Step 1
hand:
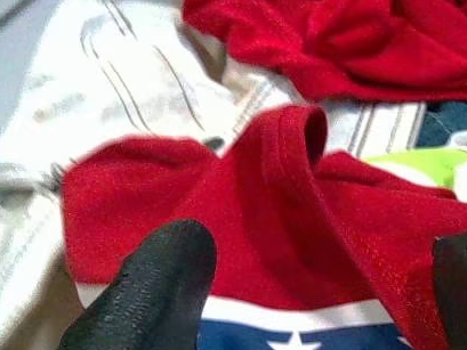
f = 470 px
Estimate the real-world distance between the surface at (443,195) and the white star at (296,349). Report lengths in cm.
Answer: 11.6
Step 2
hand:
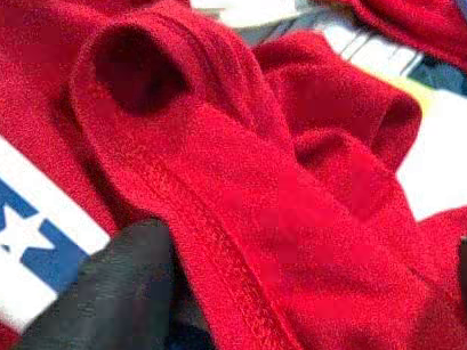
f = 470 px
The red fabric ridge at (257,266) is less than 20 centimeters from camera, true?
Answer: yes
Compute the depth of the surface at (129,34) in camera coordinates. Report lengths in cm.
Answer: 11.4
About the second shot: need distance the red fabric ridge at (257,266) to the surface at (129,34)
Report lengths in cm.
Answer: 6.2
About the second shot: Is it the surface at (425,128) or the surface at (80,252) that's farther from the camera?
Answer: surface at (425,128)
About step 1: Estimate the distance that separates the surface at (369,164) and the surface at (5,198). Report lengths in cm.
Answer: 19.1
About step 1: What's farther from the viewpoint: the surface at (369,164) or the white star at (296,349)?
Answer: surface at (369,164)
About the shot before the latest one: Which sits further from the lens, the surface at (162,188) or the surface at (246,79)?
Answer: surface at (246,79)
